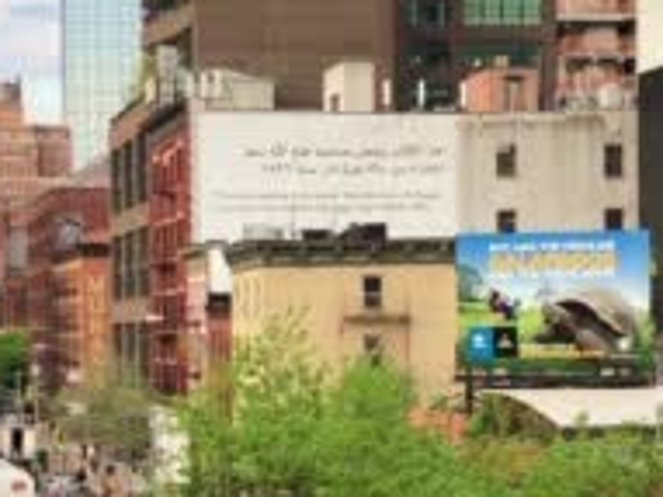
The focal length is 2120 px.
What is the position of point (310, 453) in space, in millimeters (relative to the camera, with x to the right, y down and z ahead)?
(-548, 5416, 55983)

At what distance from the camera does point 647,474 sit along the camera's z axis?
119 ft

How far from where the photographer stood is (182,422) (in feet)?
243

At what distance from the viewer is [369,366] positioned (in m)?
65.5

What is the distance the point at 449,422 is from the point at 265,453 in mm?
7030

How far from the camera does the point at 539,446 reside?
46.2 m

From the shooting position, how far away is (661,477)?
36369 mm

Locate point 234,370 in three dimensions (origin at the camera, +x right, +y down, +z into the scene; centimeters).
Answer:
(-366, 458, 7975)

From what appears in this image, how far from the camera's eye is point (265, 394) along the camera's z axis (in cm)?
7036

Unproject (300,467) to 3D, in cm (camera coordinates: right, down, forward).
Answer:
(-86, 607, 5875)

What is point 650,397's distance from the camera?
70.1 m

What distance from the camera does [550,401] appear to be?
63514 millimetres

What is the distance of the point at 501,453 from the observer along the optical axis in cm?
4445
